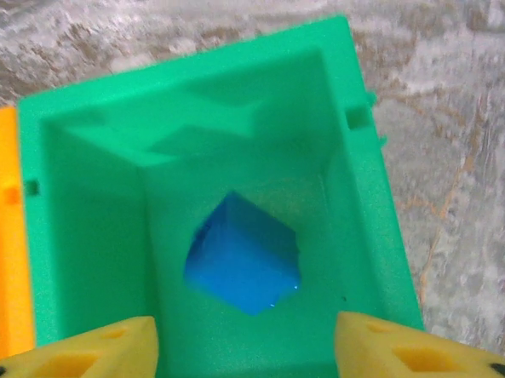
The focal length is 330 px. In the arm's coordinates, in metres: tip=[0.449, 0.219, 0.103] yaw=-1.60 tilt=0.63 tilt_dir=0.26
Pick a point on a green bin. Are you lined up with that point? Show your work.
Green bin: at (88, 221)
Where the gripper would land if lowered vertically: (276, 297)
Error right in the image ≈ -0.067 m
Error up in the image ≈ 0.035 m
Image right, in the arm's axes = (cos(yaw), sin(yaw)) = (cos(-1.60), sin(-1.60)) = (-0.029, -1.000)
Image up, in the arm's axes = (-sin(yaw), cos(yaw)) = (1.000, -0.029)
Move = error right · image right + error up · image up = -0.067 · (-0.029, -1.000) + 0.035 · (1.000, -0.029) = (0.037, 0.066) m
Target = tip + move = (0.449, 0.219) + (0.037, 0.066) = (0.486, 0.285) m
Length of the move = √(0.037² + 0.066²) = 0.076 m
Lined up (within 0.02 m)? 0.076 ≥ 0.02, so no
